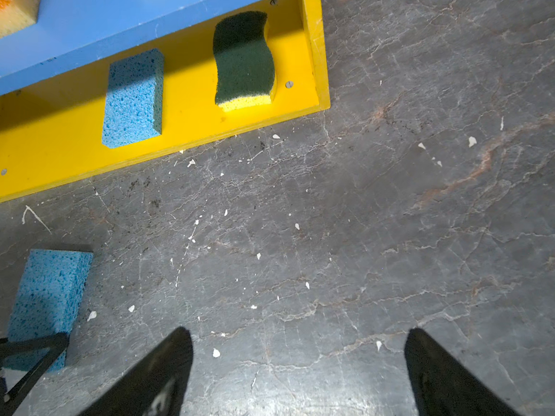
Longest visible extent of the light blue sponge at column 136, row 73, in metres?
Approximately 0.120 m.

Which is farther from the spot the photo was taken from, the green sponge at column 244, row 58 or the thin white scrap at column 28, row 208?
Farther: the thin white scrap

Which is further into the scene, the light blue sponge at column 136, row 73 or the blue board at column 95, row 21?
The light blue sponge is the more distant one.

